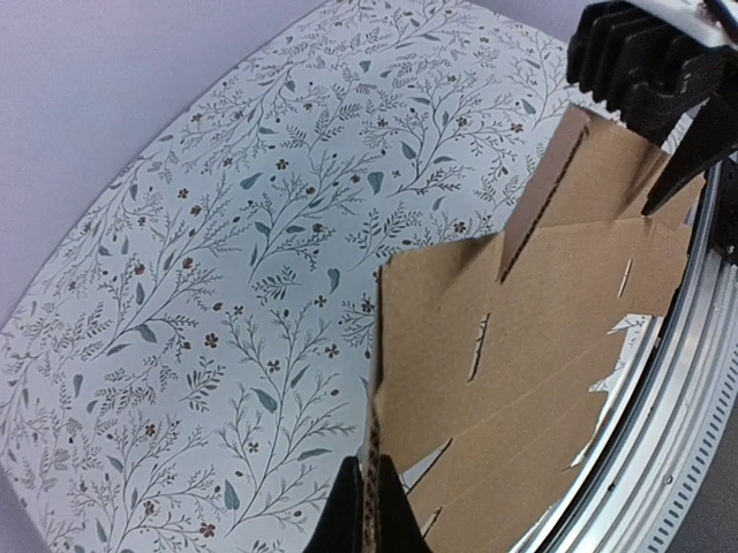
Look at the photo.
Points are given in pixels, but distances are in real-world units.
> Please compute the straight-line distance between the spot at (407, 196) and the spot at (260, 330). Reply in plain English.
Around 22.4 centimeters, point to point.
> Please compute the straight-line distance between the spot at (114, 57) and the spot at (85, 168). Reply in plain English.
Around 16.9 centimeters, point to point.
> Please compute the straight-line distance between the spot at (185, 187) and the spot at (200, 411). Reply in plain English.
Around 29.6 centimeters, point to point.
